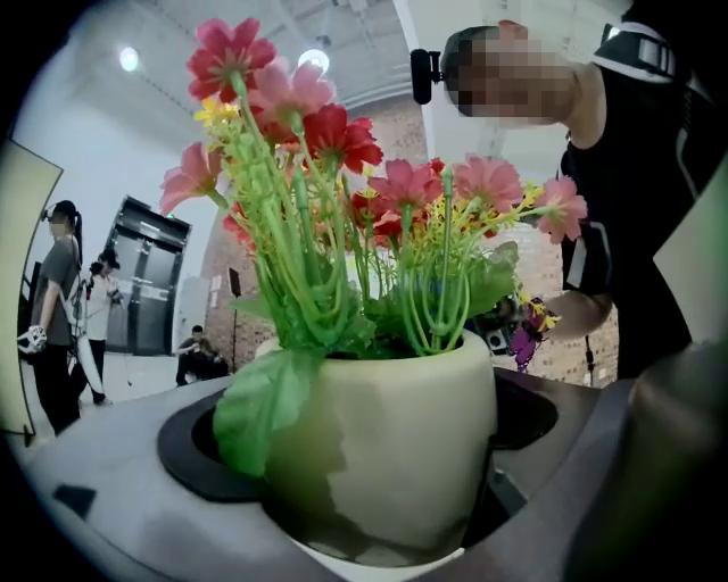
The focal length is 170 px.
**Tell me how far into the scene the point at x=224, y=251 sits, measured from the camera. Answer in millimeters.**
2974 millimeters

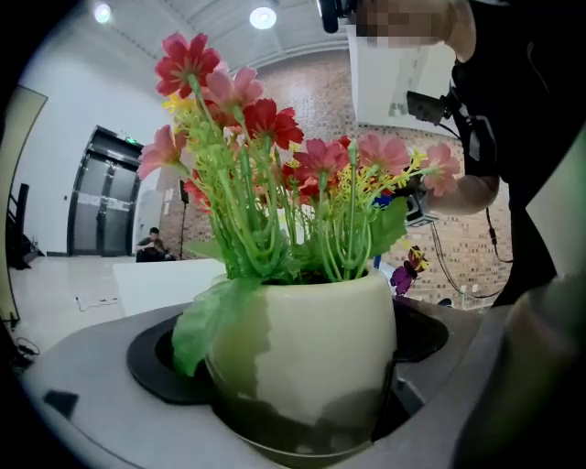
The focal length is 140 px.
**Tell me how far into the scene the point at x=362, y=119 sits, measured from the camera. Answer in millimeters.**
1441 millimeters

